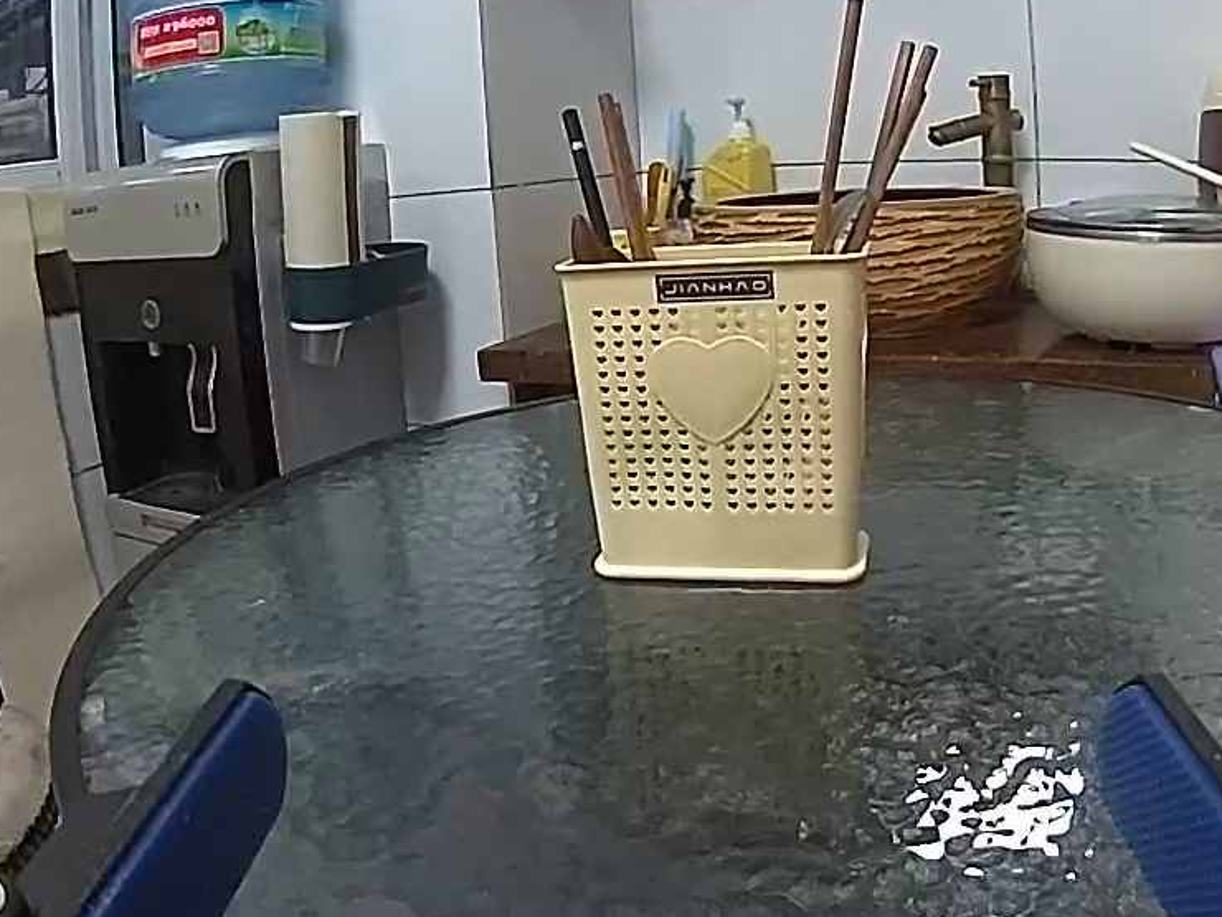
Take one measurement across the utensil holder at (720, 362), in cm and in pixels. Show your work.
Real size: about 13.2 cm
Edges: (582, 415), (862, 415)
Apparent size = 862 - 582 = 280 px
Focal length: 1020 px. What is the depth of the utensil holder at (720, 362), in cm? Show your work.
Distance from the camera = focal length * real size / apparent size = 1020 * 13.2 / 280 = 48.1 cm
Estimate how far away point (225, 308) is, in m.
1.018
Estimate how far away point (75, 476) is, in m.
1.157
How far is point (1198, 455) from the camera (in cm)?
62.0
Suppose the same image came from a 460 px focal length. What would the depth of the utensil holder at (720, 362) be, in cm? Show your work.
Distance from the camera = focal length * real size / apparent size = 460 * 13.2 / 280 = 21.7 cm
